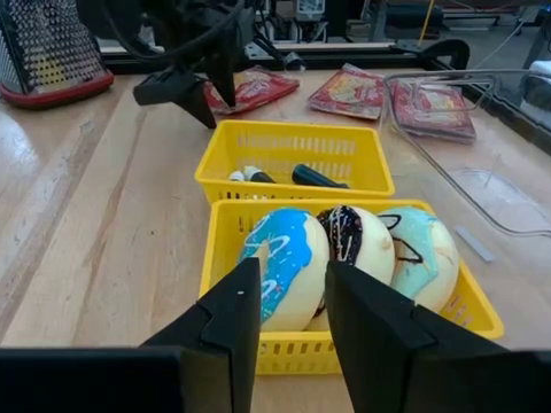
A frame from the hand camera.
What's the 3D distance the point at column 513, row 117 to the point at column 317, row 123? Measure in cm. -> 25.7 cm.
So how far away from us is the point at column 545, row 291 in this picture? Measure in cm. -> 28.6 cm.
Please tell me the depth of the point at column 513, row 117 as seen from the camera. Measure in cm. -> 50.8 cm.
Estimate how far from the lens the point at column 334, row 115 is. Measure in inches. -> 20.6 in.
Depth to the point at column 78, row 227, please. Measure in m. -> 0.315 m.
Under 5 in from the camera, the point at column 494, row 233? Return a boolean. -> False
